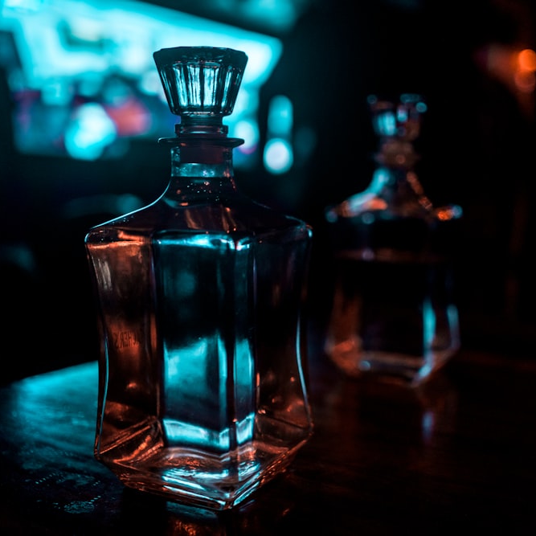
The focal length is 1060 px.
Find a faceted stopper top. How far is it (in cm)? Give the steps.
Position in the image: (201, 85)
Edge pixels: (194, 47), (210, 132)
Apparent size = √((210 − 194)² + (132 − 47)²) = 86 px
Real size ≈ 4.5 cm
Distance from the camera = focal length × real size / apparent size = 1060 × 4.5 / 86 = 55.5 cm
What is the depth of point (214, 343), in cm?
56.1
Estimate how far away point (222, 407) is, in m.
0.56
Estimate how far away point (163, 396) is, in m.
0.57
